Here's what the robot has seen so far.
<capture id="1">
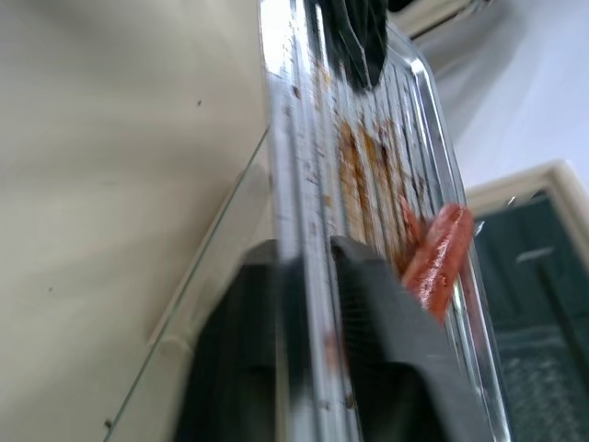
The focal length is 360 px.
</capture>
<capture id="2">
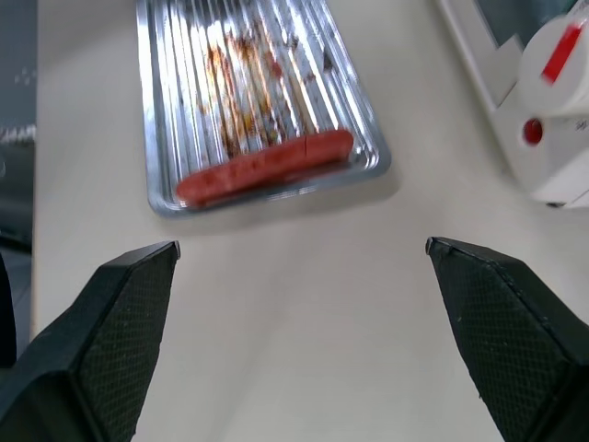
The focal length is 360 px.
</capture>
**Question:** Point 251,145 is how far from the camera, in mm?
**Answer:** Looks like 233 mm.

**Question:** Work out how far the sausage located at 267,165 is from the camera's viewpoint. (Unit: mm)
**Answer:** I'd estimate 204 mm.

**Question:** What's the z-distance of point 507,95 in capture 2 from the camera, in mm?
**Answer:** 195 mm or so.

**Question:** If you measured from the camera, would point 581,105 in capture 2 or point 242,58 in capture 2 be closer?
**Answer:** Point 581,105 in capture 2.

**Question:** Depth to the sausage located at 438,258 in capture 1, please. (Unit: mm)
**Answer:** 140 mm from the camera.

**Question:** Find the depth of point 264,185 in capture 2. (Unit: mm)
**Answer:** Somewhere near 212 mm.

